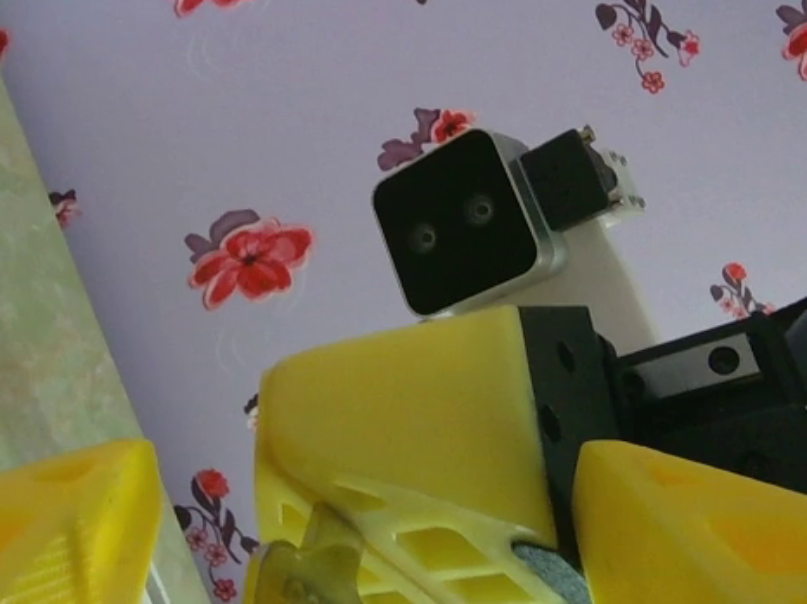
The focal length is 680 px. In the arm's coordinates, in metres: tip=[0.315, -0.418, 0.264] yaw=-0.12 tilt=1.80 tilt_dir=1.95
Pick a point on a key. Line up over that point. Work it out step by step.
Key: pixel (307, 592)
Where the gripper would land: (366, 431)
Offset right in the image: about 0.016 m (as if seen from straight overhead; perspective puts the point's pixel left of the landing spot)
Offset up in the image: about -0.002 m
Image right, in the arm's axes = (cos(yaw), sin(yaw)) = (cos(-0.12), sin(-0.12)) = (0.993, -0.120)
Image up, in the arm's axes = (-sin(yaw), cos(yaw)) = (0.120, 0.993)
Move = offset right * image right + offset up * image up = 0.016 * (0.993, -0.120) + (-0.002) * (0.120, 0.993) = (0.016, -0.004) m
Goal = tip + move = (0.315, -0.418) + (0.016, -0.004) = (0.331, -0.422) m
Length of the move = sqrt(0.016^2 + (-0.004)^2) = 0.016 m
Lined up already (within 0.02 m)? 0.016 < 0.02, so yes
